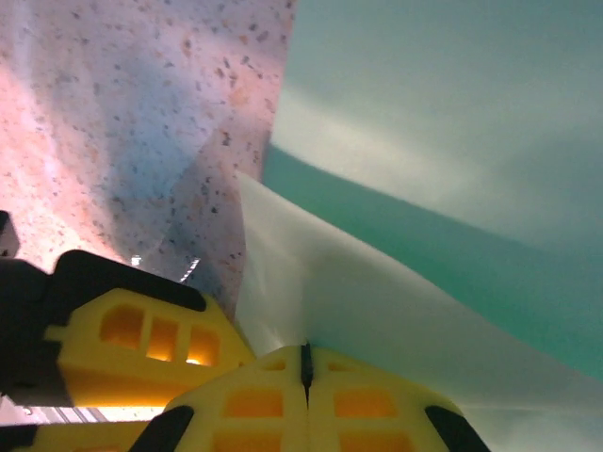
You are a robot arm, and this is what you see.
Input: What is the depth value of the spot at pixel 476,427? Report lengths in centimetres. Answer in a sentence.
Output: The camera sees the spot at pixel 476,427 at a depth of 7.8 cm.
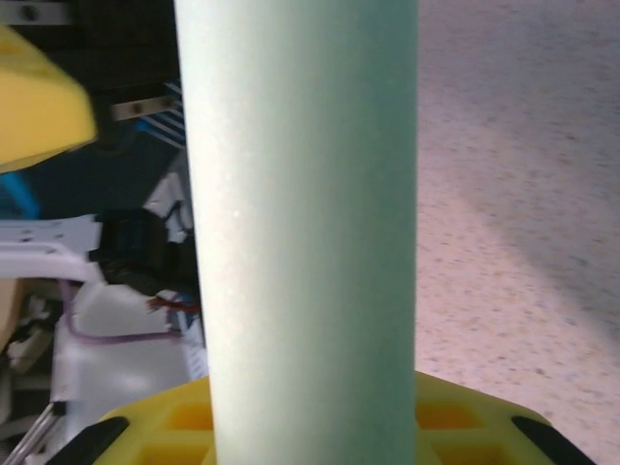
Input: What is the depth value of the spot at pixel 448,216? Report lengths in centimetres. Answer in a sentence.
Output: The camera sees the spot at pixel 448,216 at a depth of 31.1 cm.
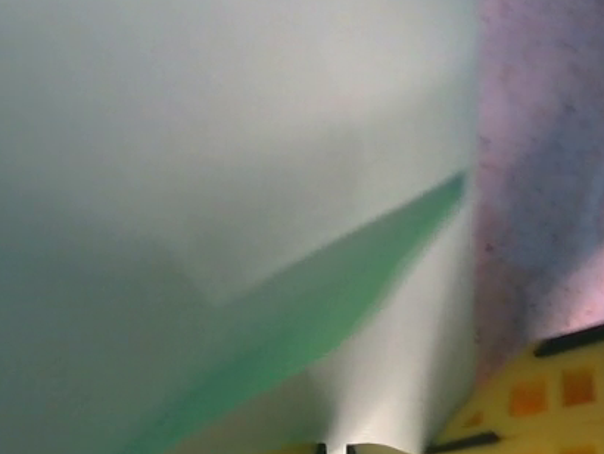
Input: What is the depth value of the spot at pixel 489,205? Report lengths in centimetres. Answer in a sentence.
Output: The camera sees the spot at pixel 489,205 at a depth of 12.3 cm.
